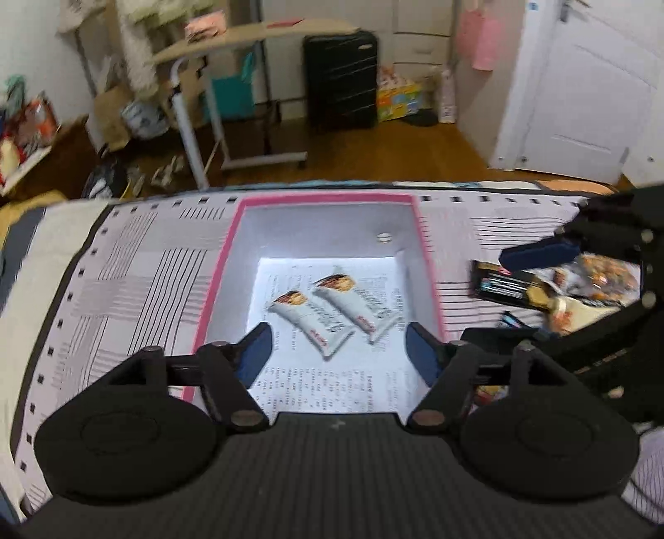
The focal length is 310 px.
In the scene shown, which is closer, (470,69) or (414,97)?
(470,69)

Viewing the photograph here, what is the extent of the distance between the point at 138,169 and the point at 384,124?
1307 millimetres

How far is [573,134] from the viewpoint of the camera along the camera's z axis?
109.8 centimetres

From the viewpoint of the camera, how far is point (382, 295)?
0.376 meters

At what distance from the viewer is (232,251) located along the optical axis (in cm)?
31.3

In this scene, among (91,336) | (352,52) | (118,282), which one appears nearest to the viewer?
(91,336)

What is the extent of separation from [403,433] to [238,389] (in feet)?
0.140

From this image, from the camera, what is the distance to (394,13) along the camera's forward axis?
1.219 meters

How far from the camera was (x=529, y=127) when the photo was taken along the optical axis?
1.119 meters

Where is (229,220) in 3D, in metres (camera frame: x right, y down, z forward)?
(-0.168, -0.055, 0.472)

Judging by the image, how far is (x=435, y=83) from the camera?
1.520m

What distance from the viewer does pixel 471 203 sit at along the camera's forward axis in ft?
1.588

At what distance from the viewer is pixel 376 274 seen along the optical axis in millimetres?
399

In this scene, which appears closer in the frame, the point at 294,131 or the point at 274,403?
the point at 274,403

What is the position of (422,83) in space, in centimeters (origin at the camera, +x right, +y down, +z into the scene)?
(50.0, -98.7, 153.9)

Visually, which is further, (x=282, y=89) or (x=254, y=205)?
(x=282, y=89)

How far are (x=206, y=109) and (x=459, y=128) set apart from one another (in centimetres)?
134.0

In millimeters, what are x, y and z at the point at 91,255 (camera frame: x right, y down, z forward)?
(-448, 1, 439)

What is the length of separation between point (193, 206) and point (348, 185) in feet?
0.898

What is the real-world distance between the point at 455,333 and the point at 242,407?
32.0cm

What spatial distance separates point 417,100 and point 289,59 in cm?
74.9

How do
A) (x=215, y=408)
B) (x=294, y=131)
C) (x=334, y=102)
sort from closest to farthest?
(x=215, y=408)
(x=334, y=102)
(x=294, y=131)

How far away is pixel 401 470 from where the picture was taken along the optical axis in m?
0.046
